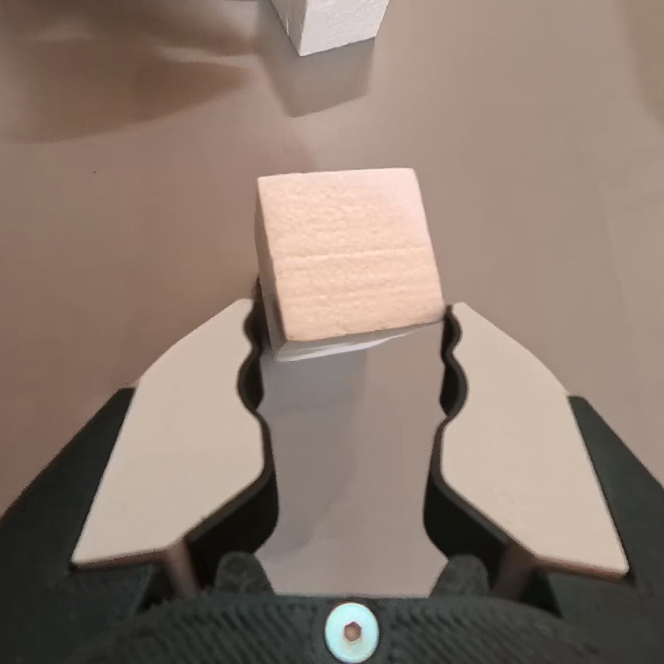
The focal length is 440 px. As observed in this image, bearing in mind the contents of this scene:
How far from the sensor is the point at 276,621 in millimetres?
52

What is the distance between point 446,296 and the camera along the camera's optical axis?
239 mm

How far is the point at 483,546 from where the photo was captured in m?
0.067

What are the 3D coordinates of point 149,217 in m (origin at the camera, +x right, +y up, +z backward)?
(-0.086, 0.054, -0.217)

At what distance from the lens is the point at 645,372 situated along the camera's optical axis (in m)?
0.256

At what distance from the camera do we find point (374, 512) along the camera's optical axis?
0.216m

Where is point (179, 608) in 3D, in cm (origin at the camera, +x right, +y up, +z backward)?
(-1.8, -3.3, -5.4)

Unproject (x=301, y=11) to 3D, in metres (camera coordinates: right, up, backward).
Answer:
(-0.013, 0.158, -0.218)

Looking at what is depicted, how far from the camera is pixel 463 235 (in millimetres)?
247

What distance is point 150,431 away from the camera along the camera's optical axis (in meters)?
0.084

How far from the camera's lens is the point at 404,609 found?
0.052m

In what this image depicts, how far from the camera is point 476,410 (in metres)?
0.087
